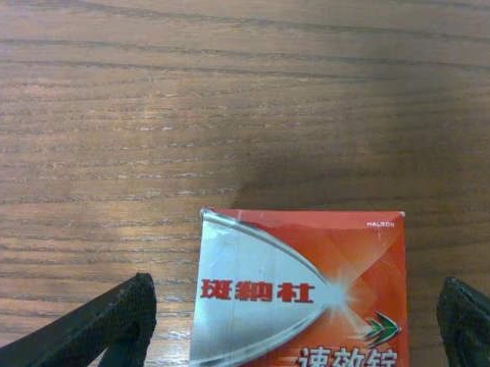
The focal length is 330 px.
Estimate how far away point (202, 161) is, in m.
0.151
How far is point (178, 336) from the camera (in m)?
0.134
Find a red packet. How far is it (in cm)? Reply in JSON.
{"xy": [302, 299], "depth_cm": 10.4}
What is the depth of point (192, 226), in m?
0.144
